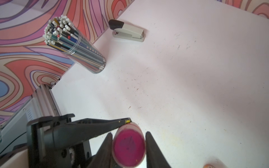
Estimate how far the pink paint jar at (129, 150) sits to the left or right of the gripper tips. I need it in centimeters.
Left 0.1 cm
